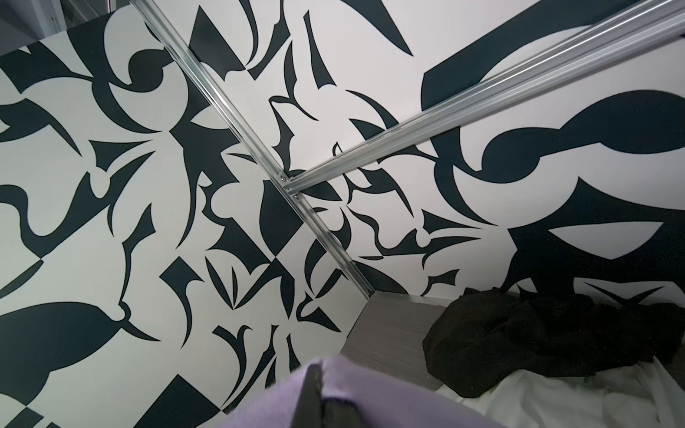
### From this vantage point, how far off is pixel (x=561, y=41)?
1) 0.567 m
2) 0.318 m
2

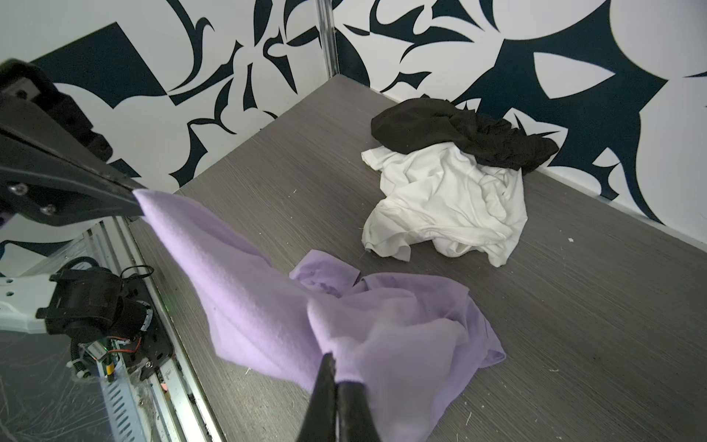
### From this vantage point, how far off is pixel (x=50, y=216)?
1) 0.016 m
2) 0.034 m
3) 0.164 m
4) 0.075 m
3

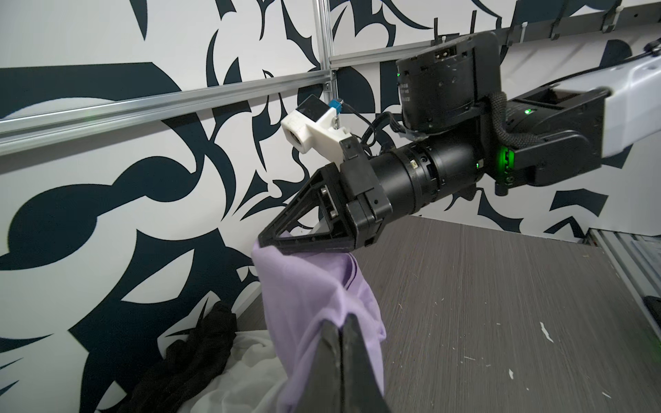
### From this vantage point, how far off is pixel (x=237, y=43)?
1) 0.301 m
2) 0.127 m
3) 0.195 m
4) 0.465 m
4

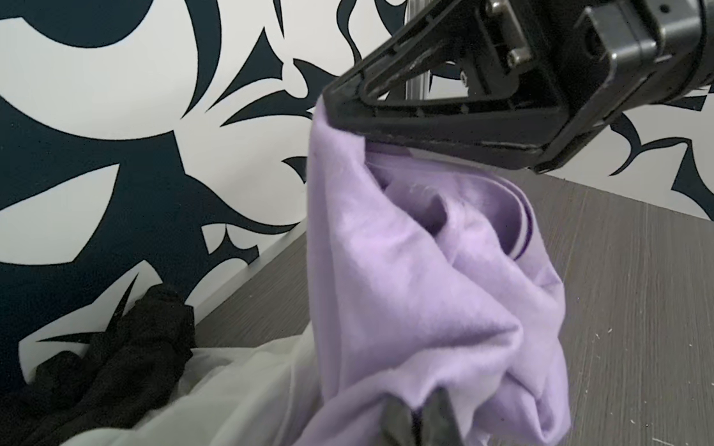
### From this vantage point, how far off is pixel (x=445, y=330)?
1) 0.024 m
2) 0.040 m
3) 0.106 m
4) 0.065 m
3

